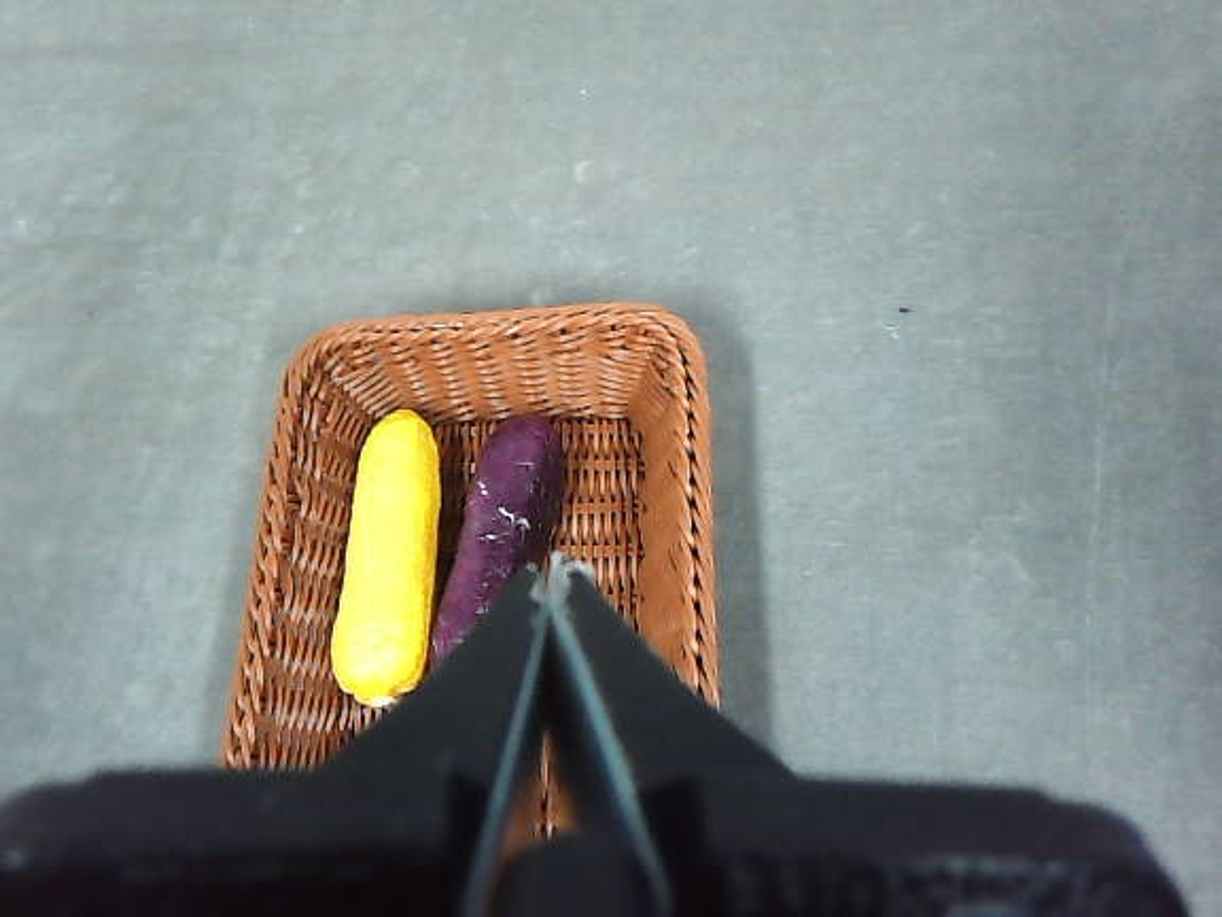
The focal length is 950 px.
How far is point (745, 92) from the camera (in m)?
0.542
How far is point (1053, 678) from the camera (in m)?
0.402
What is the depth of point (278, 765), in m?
0.384
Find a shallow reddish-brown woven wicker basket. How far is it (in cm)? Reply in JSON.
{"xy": [616, 370], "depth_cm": 44.3}
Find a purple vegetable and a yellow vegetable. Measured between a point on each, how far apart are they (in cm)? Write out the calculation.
Purple vegetable: pixel (512, 512), depth ≈ 40.5 cm
Yellow vegetable: pixel (380, 639), depth ≈ 39.2 cm
Gap across the image ≈ 7.3 cm
Depth gap = 40.5 - 39.2 = 1.3 cm
Total distance = √(gap across the image² + depth gap²) = √(7.3² + 1.3²) = 7.4 cm
